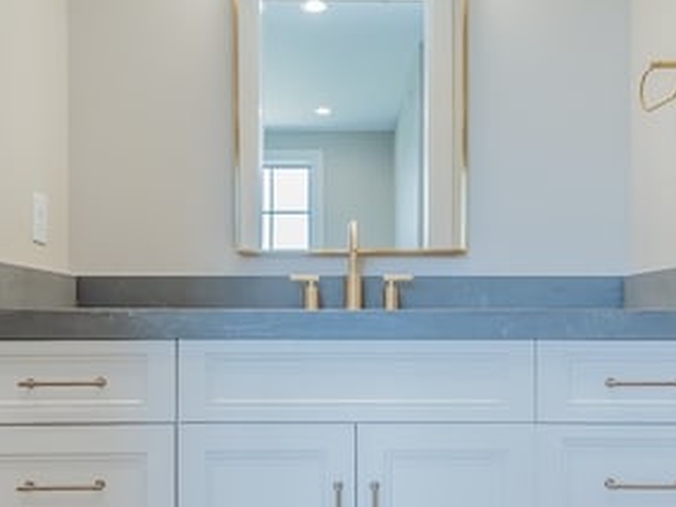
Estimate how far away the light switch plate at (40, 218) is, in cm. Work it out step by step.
Endpoints: (40, 192), (40, 245)
Real size ≈ 12.3 cm
Size in the image = 245 − 192 = 53 px
Focal length ≈ 800 px
Distance = focal length × real size / size in the image = 800 × 12.3 / 53 = 185.7 cm
